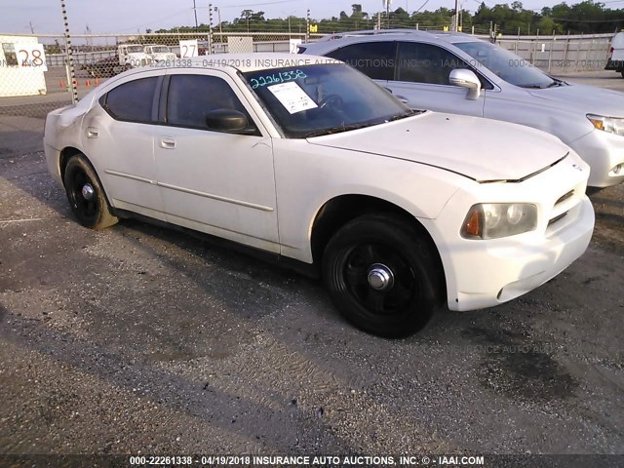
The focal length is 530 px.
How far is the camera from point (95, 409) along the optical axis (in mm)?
2662

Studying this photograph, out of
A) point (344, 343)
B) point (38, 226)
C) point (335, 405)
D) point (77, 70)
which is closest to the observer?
point (335, 405)

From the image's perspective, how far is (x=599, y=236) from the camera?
4738mm

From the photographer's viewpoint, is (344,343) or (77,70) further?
(77,70)

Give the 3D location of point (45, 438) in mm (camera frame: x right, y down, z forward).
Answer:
(-1261, 966, 2482)

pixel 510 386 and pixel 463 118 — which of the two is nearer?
pixel 510 386

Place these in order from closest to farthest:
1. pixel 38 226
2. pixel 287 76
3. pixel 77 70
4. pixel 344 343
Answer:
pixel 344 343
pixel 287 76
pixel 38 226
pixel 77 70

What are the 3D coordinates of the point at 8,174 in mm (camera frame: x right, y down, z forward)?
(-4322, -853, 7473)

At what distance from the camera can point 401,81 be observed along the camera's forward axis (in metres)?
6.26

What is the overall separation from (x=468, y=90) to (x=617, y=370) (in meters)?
3.62

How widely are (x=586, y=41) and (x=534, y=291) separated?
33741 mm

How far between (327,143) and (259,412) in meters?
1.64

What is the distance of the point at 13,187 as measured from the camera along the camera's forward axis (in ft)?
22.2

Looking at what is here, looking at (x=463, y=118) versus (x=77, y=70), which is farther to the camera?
(x=77, y=70)

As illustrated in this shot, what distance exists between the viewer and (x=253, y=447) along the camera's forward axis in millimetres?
2404

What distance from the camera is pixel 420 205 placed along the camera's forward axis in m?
2.80

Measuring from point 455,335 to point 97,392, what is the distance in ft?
6.88

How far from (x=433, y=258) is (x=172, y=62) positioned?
9.15 ft

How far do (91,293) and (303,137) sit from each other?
1990mm

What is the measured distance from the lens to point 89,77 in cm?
2770

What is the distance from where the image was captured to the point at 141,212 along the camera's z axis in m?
4.59

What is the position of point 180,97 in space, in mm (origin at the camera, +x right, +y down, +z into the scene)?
(-1016, -1053, 4066)

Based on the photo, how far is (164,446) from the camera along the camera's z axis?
242 cm
